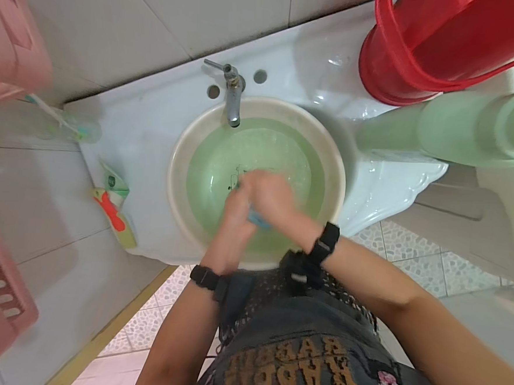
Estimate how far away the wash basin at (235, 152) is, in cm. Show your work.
Opposite edges: (167, 182), (345, 182)
Real span ≈ 38.1 cm
Span in pixels = 345 − 167 = 178 px
Focal length ≈ 220 px
Distance from the camera = focal length × real span / span in pixels = 220 × 38.1 / 178 = 47.1 cm
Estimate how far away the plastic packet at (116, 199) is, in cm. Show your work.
Opposite edges: (101, 159), (133, 248)
Real span ≈ 21.1 cm
Span in pixels = √((133 − 101)² + (248 − 159)²) = 95 px
Distance from the camera = focal length × real span / span in pixels = 220 × 21.1 / 95 = 48.9 cm
